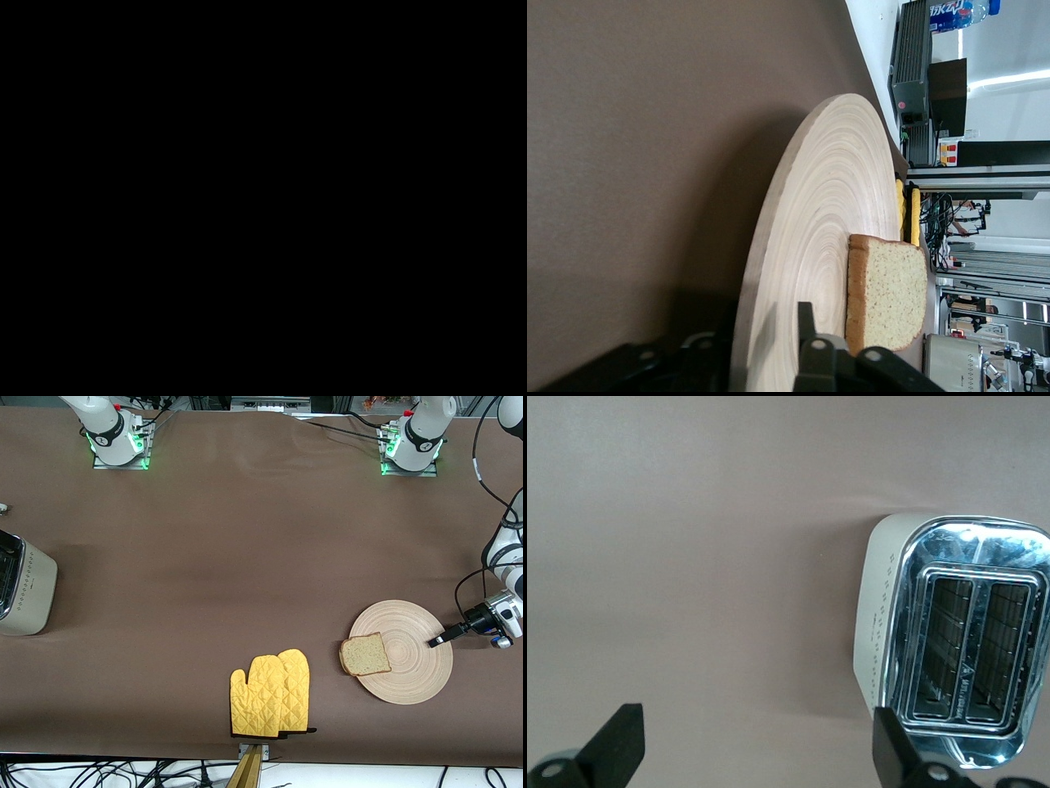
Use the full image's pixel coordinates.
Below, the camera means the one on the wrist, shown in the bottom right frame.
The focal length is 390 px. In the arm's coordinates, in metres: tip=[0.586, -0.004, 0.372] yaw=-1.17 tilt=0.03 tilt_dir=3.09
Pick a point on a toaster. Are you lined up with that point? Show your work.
Toaster: pixel (967, 631)
Going straight down, the gripper lands at: (781, 577)
Error right in the image ≈ 0.175 m
Error up in the image ≈ -0.028 m
Image right, in the arm's axes = (cos(yaw), sin(yaw)) = (cos(-1.17), sin(-1.17)) = (0.390, -0.921)
Image up, in the arm's axes = (-sin(yaw), cos(yaw)) = (0.921, 0.390)
Move = error right × image right + error up × image up = 0.175 × (0.390, -0.921) + (-0.028) × (0.921, 0.390) = (0.042, -0.172) m
New position = tip + move = (0.586, -0.004) + (0.042, -0.172) = (0.628, -0.176) m
Distance to move = √(0.042² + (-0.172)²) = 0.177 m
Lined up (within 0.02 m)? 0.177 ≥ 0.02, so no
